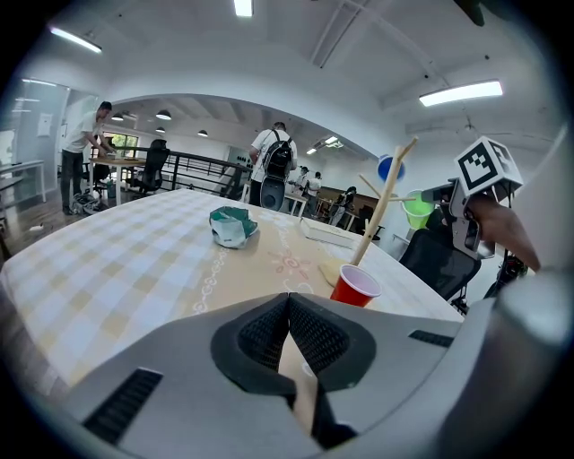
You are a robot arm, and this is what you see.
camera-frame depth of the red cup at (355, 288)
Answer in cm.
Close to 16.3 centimetres.
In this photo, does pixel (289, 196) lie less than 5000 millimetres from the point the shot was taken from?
Yep
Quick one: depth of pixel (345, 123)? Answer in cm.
Its depth is about 223.7 centimetres.
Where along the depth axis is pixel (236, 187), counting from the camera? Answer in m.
Maybe 2.592 metres.
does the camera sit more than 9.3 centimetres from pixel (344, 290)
Yep
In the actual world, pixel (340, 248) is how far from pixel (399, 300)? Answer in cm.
Approximately 28.3 centimetres.
